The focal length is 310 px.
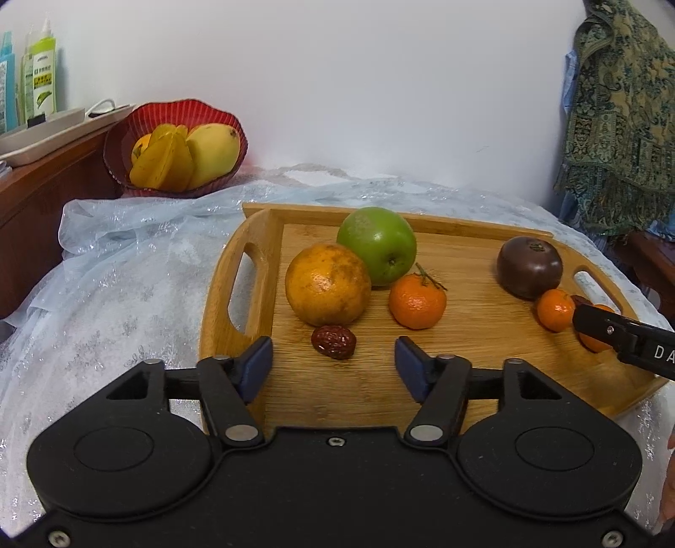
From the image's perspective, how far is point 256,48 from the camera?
45.0 centimetres

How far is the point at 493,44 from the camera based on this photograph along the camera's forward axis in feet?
1.525

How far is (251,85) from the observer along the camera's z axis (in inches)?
19.30

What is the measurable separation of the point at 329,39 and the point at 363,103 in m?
0.143

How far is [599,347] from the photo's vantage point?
7.66 inches

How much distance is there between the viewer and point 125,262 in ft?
0.815

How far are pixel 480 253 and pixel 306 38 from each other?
0.462 m

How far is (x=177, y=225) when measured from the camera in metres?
0.297

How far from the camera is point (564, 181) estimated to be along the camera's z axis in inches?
22.49

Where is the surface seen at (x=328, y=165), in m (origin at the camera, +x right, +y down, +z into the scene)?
(-0.016, -0.197, 0.597)

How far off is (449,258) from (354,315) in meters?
0.151

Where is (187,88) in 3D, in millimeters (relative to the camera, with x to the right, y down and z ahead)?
(-275, -329, 471)

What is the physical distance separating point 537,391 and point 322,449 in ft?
0.222

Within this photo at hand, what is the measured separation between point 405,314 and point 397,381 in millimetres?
47

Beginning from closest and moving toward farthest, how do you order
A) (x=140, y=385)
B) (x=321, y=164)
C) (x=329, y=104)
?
(x=140, y=385)
(x=329, y=104)
(x=321, y=164)

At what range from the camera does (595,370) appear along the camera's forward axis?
18.6 centimetres

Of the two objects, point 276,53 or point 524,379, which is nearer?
point 524,379

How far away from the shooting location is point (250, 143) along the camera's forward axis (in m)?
0.554

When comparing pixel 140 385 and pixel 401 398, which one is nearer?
pixel 140 385

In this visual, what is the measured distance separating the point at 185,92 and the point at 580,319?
0.653 meters

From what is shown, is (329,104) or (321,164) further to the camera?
(321,164)

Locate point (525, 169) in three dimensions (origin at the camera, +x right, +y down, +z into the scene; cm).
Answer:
(46.0, -23.4, 63.8)

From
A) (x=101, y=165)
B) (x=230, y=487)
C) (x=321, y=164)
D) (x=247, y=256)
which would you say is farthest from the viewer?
(x=321, y=164)
